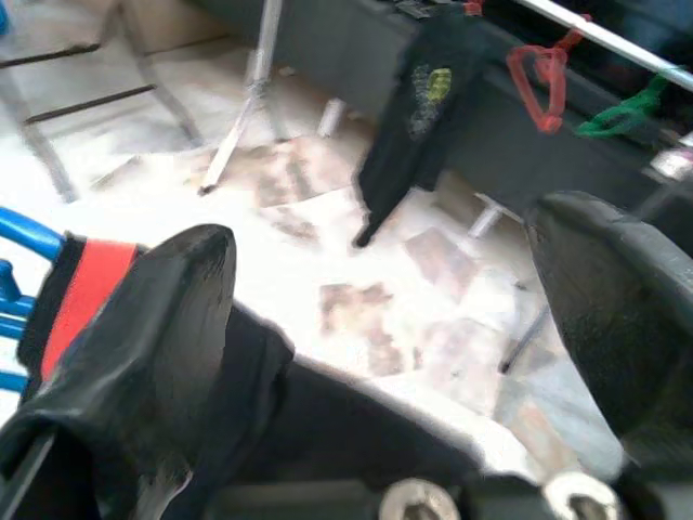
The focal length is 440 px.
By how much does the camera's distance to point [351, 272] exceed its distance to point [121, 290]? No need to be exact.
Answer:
Roughly 1250 mm farther from the camera.
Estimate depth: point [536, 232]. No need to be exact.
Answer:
96 mm, roughly.
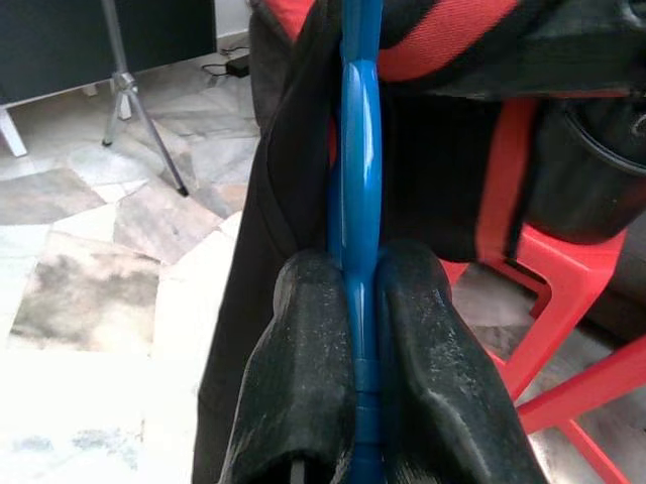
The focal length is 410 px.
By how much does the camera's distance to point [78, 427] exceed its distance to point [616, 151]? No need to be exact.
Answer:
Roughly 148 mm farther from the camera.
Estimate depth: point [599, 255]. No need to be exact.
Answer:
792 mm, roughly.
